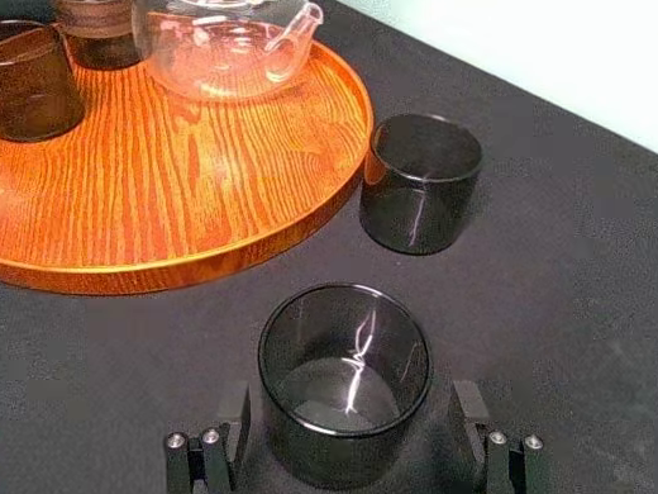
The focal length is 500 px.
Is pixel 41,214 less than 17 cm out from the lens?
Nope.
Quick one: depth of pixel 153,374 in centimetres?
Approx. 23.6 cm.
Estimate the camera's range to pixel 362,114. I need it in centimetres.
Approx. 39.1 cm.
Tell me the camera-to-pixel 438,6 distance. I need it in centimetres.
Approx. 48.3 cm.
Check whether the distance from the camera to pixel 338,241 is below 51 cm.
Yep.
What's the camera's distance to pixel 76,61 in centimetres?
Approx. 42.1 cm.
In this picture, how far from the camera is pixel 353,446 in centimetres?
Approx. 17.1 cm.
